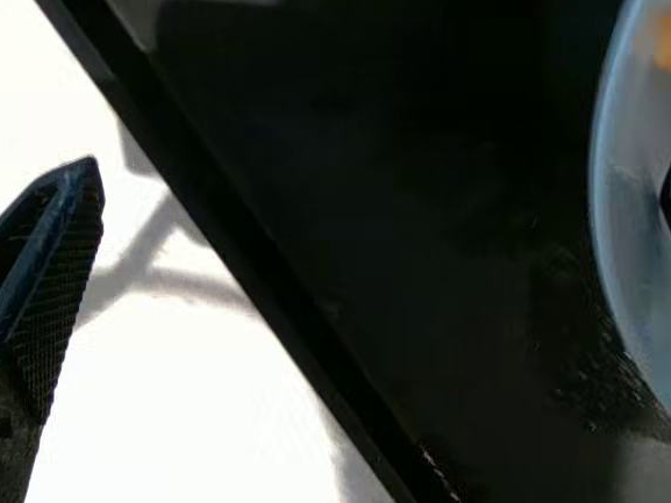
the spot at [9, 149] distance from lens: 6 inches
range to the spot at [221, 385]: 7 inches
the spot at [478, 30] ↔ the spot at [128, 295] distance: 4 inches
the spot at [128, 295]/the spot at [627, 112] farther from lens: The spot at [128, 295]
